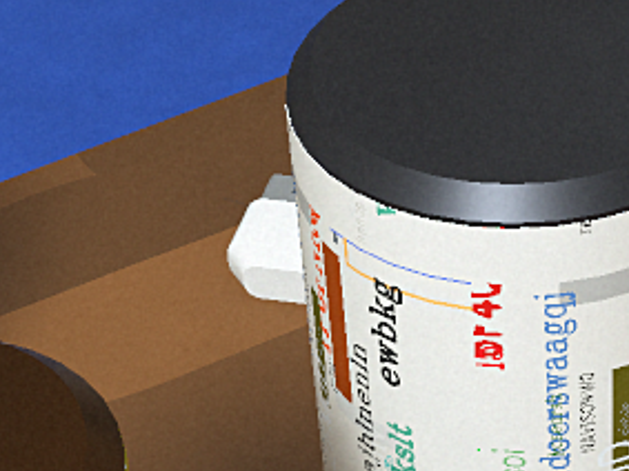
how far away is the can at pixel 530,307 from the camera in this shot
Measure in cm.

36.3

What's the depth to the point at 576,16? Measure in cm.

38.6

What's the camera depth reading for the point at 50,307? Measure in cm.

51.3

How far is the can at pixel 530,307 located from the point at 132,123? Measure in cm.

140.1

